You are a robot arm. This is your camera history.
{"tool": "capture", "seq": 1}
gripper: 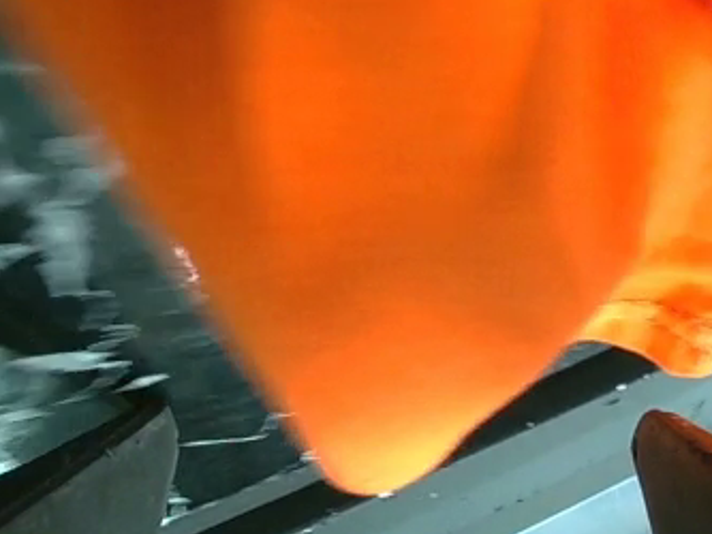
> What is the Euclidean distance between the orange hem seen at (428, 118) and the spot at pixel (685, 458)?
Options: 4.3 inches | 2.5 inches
2.5 inches
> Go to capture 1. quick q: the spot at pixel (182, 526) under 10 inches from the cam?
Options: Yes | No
Yes
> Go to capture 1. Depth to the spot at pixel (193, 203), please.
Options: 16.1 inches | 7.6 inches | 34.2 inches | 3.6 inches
3.6 inches
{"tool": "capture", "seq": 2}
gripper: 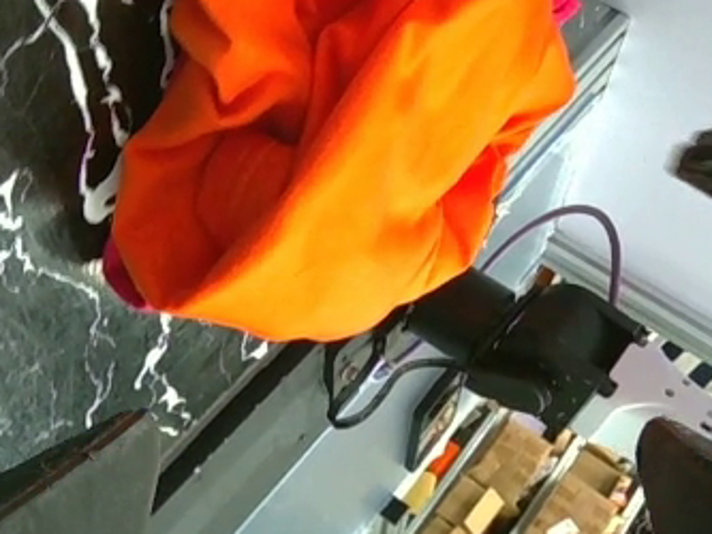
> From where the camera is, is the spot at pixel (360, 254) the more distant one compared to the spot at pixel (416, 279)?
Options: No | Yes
No
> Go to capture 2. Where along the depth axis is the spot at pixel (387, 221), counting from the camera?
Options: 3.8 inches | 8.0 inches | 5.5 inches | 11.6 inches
11.6 inches
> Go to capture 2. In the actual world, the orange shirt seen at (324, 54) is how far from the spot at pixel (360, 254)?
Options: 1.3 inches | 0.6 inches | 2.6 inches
2.6 inches
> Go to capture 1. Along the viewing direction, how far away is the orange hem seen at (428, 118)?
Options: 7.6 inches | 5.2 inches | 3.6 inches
3.6 inches
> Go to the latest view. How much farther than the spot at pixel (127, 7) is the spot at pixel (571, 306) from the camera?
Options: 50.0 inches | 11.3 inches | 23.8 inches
11.3 inches
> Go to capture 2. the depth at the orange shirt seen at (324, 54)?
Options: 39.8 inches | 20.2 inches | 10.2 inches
10.2 inches
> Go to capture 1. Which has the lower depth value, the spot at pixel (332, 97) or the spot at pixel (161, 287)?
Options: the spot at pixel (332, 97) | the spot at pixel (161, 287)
the spot at pixel (332, 97)
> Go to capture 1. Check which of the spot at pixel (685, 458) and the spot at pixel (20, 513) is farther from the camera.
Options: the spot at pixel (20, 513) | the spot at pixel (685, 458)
the spot at pixel (685, 458)
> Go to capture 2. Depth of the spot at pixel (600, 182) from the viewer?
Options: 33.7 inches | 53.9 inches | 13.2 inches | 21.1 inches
33.7 inches
